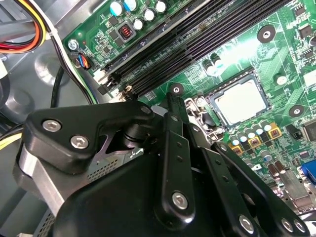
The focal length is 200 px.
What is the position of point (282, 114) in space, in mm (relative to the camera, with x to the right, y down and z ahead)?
(110, -2, 171)

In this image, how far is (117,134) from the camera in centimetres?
11.2

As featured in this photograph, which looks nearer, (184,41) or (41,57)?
(184,41)

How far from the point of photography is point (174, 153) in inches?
3.38

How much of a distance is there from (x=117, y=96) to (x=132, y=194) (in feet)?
0.320

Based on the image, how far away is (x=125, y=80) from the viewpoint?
15.3 centimetres

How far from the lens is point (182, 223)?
6.0 centimetres

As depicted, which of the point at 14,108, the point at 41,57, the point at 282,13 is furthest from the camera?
the point at 14,108

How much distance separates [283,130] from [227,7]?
122 mm

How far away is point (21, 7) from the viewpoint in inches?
4.46

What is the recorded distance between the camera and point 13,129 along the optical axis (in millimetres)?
123

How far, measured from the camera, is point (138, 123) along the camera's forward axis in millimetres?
109

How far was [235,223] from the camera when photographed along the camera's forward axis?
6.4cm

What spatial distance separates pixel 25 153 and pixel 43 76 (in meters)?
0.122

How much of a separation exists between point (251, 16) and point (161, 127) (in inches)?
3.75

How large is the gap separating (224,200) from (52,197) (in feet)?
0.203

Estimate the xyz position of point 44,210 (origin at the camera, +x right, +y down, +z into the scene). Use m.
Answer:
(-0.102, 0.084, 0.174)

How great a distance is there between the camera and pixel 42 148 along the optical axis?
0.227 ft

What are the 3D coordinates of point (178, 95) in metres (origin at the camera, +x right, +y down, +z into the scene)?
(0.018, -0.018, 0.165)

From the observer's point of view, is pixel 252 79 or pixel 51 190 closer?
pixel 51 190

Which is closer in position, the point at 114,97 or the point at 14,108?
the point at 114,97

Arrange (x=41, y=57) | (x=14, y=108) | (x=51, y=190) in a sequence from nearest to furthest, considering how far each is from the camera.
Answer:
(x=51, y=190) → (x=41, y=57) → (x=14, y=108)

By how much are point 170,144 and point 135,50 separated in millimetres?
67
